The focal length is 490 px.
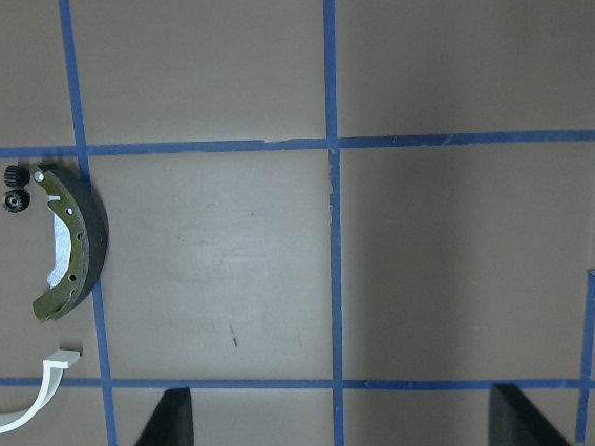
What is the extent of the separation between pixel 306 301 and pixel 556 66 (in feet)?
1.02

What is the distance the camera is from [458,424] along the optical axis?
1.600 feet

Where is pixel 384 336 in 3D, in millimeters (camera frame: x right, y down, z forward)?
(85, 111, 477)

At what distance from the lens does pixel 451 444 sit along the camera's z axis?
492 mm

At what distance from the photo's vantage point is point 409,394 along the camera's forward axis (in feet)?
1.59

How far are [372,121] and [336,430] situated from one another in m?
0.31

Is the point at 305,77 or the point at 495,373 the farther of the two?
the point at 495,373

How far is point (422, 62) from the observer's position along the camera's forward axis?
42.8 cm

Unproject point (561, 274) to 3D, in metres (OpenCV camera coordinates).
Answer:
(0.248, 0.048, 0.453)

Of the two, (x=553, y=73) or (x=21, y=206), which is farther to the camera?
(x=21, y=206)

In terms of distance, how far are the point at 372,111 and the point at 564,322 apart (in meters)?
0.27

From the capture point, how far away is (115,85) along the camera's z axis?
1.483 ft

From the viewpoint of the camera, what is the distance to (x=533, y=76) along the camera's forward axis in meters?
0.42

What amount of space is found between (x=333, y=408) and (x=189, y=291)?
0.617 ft

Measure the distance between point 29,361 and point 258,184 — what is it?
1.010 feet

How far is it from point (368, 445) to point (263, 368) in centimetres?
13.4

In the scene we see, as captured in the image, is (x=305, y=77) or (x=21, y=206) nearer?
(x=305, y=77)

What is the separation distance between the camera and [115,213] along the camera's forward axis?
47.4 cm

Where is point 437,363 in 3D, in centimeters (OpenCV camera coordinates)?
(13.7, 13.8, 47.8)

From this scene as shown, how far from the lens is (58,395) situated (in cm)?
51.6

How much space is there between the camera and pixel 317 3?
426mm
